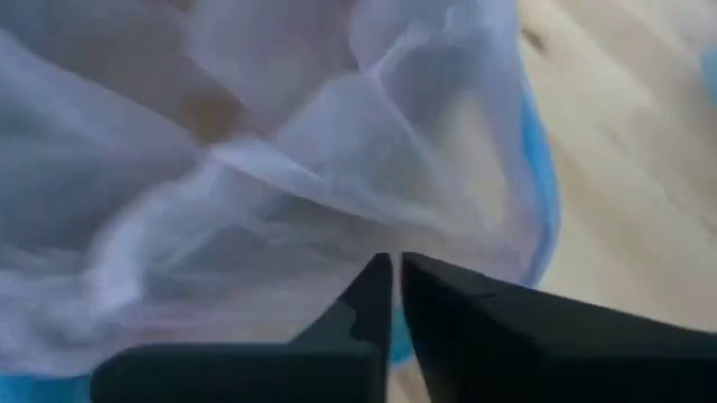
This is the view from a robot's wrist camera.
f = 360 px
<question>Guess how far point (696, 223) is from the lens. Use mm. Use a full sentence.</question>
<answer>The camera's distance to point (696, 223) comes out to 283 mm.</answer>
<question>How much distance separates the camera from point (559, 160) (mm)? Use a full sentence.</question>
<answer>In this image, the depth of point (559, 160) is roughly 318 mm.</answer>
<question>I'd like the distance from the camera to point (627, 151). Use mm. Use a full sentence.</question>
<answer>The depth at point (627, 151) is 308 mm.</answer>
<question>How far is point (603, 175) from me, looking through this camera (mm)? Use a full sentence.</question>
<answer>In this image, the depth of point (603, 175) is roughly 307 mm.</answer>
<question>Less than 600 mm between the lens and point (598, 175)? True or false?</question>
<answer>True</answer>
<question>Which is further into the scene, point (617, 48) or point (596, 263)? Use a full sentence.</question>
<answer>Given point (617, 48) and point (596, 263), the farther one from the lens is point (617, 48).</answer>
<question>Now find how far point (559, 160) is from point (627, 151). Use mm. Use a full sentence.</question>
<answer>The vector from point (627, 151) to point (559, 160) has a length of 55 mm.</answer>
